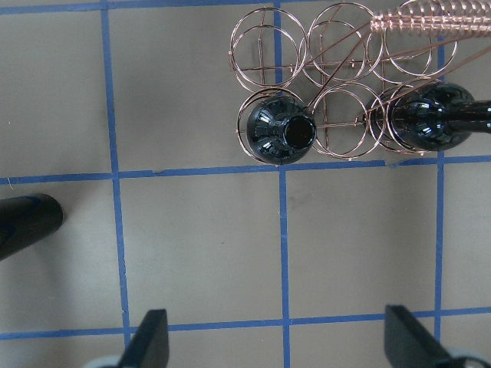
I'm curious how wide the bottle @ (281, 129) is. Round it. Tell me briefly. -> Maybe 7 cm.
From this vantage point, how far off is the bottle @ (281, 129)? Round it. Tell me briefly. -> Depth: 27 cm.
